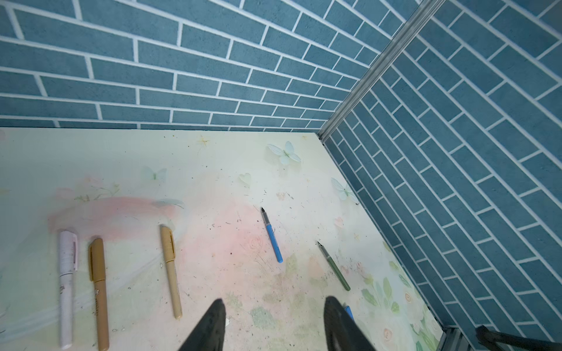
Query: Would pulling the gold pen seen at (168, 246) toward the dark green pen seen at (325, 252) mean dragging it to the right in the image?
Result: yes
Query: Should a rope on the gold pen seen at (168, 246) be pulled rightwards to centre it in the frame?
Result: yes
Query: Which side of the dark green pen seen at (325, 252) is its far side from the gripper, left or right, as the camera sees it?
Result: right
